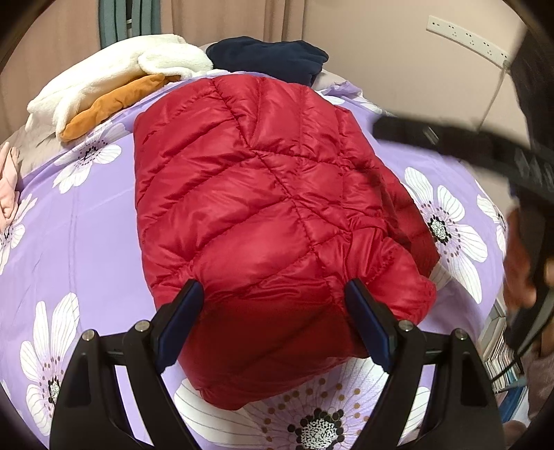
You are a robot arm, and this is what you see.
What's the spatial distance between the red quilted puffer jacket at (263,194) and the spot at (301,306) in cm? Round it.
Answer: About 7 centimeters, straight-line.
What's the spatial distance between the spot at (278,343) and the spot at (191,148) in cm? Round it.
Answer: About 14 centimeters, straight-line.
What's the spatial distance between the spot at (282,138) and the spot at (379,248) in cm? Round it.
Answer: About 10 centimeters, straight-line.
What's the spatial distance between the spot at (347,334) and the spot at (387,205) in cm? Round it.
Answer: About 10 centimeters, straight-line.
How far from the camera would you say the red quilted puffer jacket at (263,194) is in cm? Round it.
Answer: Looks like 13 centimeters.
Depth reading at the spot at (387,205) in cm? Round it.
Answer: 15 centimeters or so.
